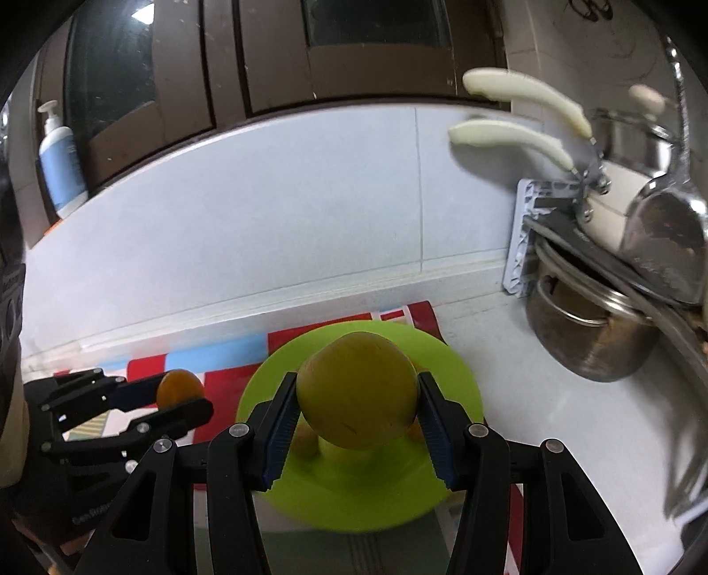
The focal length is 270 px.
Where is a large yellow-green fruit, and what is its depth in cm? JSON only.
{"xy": [357, 388], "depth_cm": 9.5}
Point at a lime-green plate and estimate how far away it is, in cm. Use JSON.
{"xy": [394, 488], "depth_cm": 16.8}
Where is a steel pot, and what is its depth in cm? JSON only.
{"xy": [586, 324], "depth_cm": 16.6}
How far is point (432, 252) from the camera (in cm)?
32.3
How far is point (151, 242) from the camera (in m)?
0.242
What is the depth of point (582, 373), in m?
0.216
